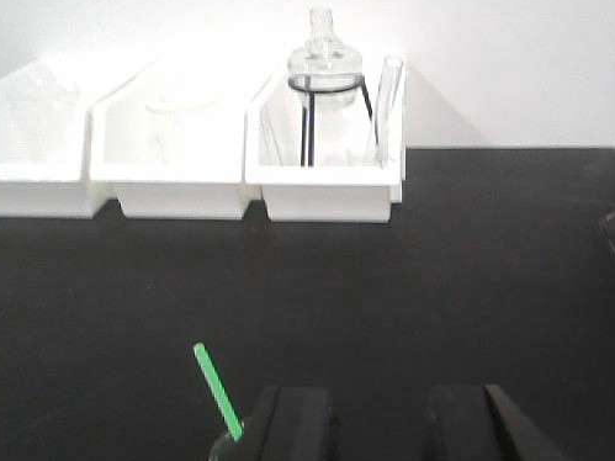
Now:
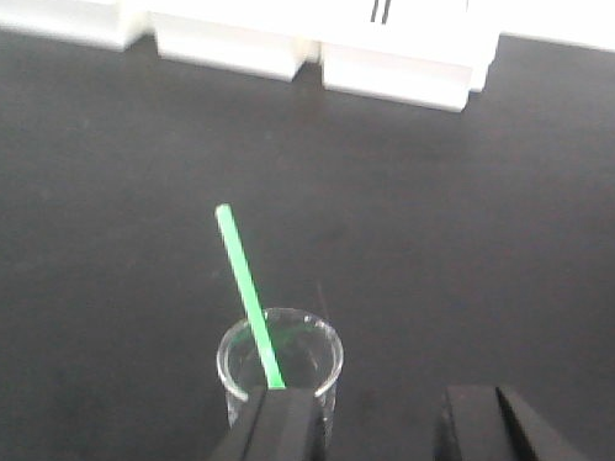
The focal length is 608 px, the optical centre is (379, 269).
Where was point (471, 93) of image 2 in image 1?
[393, 205]
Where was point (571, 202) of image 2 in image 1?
[486, 285]
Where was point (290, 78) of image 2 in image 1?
[240, 217]
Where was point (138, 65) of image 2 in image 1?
[108, 230]
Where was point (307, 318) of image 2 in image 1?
hidden
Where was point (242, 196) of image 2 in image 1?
[212, 331]
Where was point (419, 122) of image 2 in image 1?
[353, 238]
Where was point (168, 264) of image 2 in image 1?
[158, 399]
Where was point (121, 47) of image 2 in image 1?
[90, 214]
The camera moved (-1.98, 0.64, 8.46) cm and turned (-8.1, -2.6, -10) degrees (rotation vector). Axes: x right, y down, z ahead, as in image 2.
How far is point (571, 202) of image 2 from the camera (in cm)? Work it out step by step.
Match in image 1: (486, 285)
Lens distortion: small
Corrected for the turn = (486, 285) rotated by (8.1, 2.6, 10) degrees = (518, 220)
Parallax in x = 518 - 571 = -53 px
Pixels from centre = 518 - 379 = 139 px
Depth = (focal length * move right - pixels from centre * move ahead) / parallax = (608 * (-1.98) - 139 * 8.46) / (-53) = (-1203.84 - 1175.94) / (-53) = -2379.78 / (-53) = 44.9 cm
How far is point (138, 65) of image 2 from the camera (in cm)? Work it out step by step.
Match in image 1: (108, 230)
Lens distortion: small
Corrected for the turn = (108, 230) rotated by (8.1, 2.6, 10) degrees = (153, 99)
Parallax in y = 99 - 65 = 34 px
Pixels from centre = 99 - 269 = -170 px
Depth = (focal length * move down - pixels from centre * move ahead) / parallax = (608 * 0.64 - (-170) * 8.46) / 34 = (389.12 - (-1438.2)) / 34 = 1827.32 / 34 = 53.7 cm
